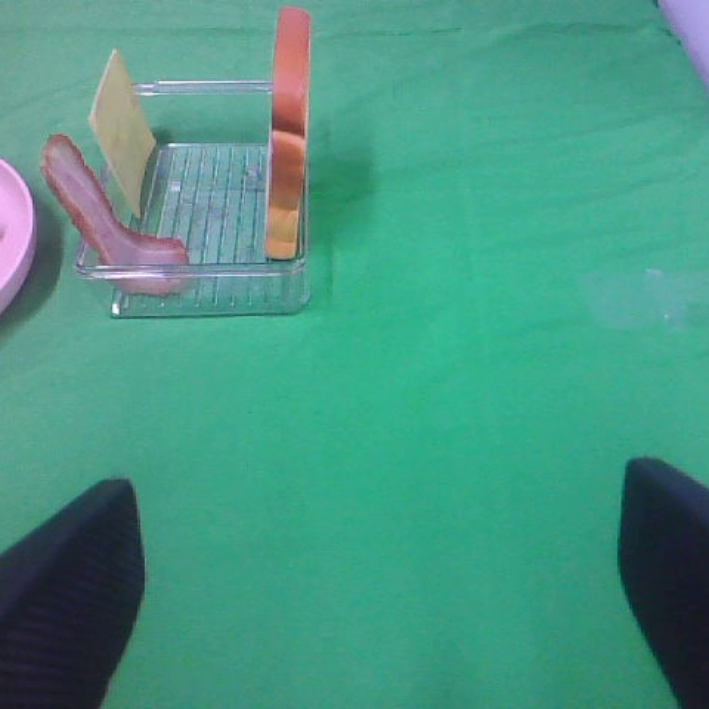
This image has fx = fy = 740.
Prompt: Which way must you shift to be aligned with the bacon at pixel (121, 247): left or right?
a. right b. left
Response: b

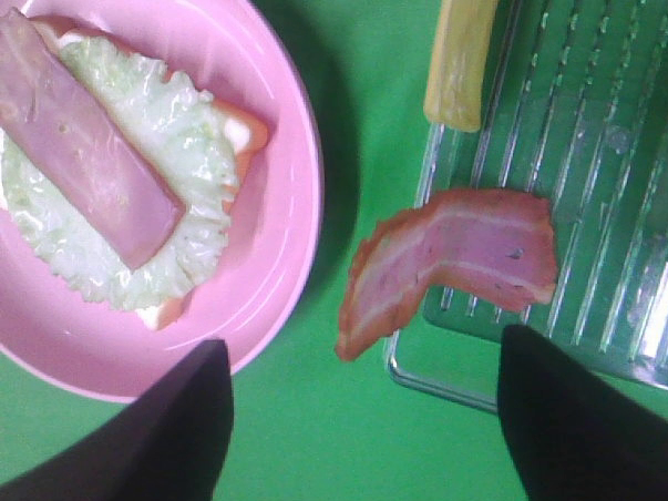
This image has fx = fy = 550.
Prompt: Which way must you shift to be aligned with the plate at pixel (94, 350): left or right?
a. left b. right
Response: a

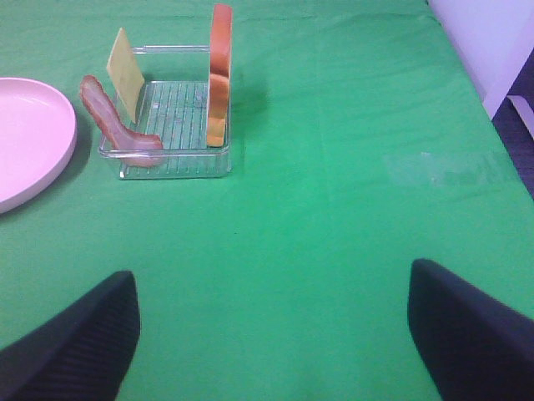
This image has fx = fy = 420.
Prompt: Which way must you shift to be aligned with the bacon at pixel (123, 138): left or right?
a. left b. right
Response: a

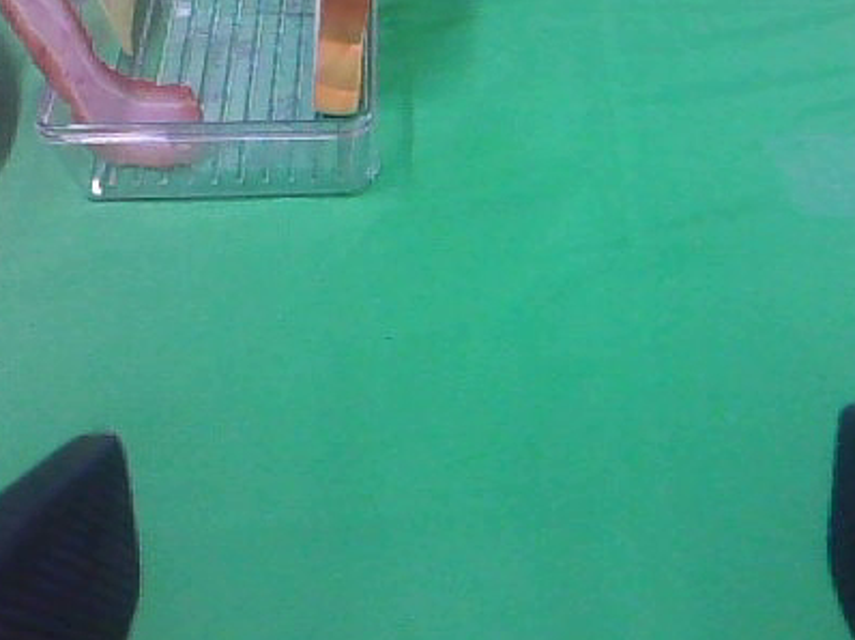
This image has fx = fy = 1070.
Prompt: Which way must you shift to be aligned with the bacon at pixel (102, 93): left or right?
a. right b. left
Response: b

